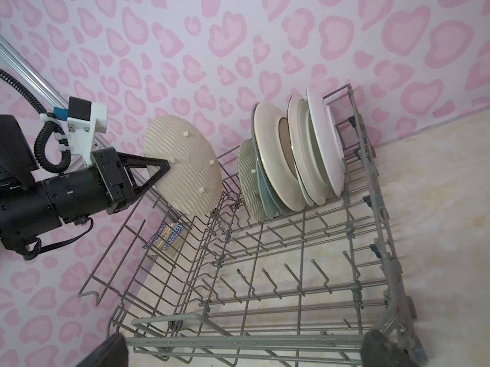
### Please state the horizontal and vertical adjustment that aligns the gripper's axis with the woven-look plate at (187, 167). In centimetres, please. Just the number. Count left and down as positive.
(9, 4)

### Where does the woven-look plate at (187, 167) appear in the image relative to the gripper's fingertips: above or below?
above

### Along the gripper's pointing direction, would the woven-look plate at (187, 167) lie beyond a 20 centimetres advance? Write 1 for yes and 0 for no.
1

